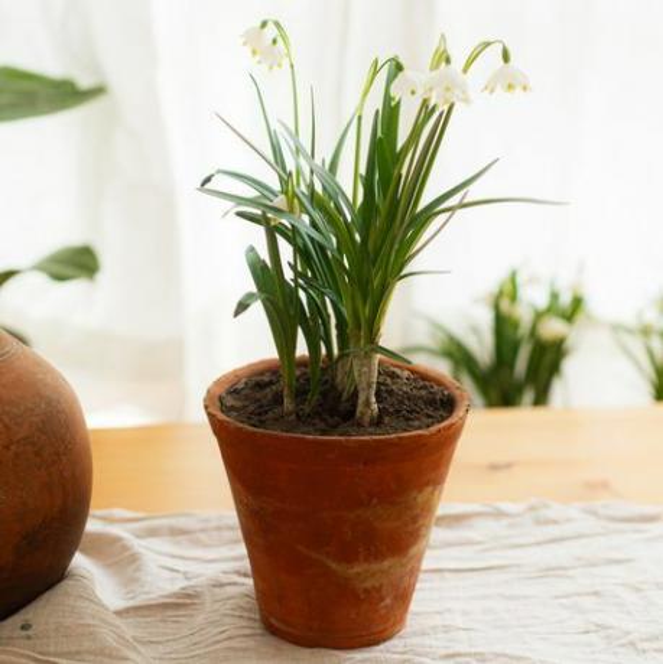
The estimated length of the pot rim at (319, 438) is 5.2 inches.
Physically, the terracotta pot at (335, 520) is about 5.6 inches in length.
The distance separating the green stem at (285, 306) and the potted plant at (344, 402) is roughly 2.3 inches.
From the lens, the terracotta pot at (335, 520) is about 28.2 inches away.
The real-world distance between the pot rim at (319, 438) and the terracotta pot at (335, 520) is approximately 1.8 inches.
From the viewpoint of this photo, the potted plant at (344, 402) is 29.5 inches away.
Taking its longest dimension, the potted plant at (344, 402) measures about 11.1 inches.
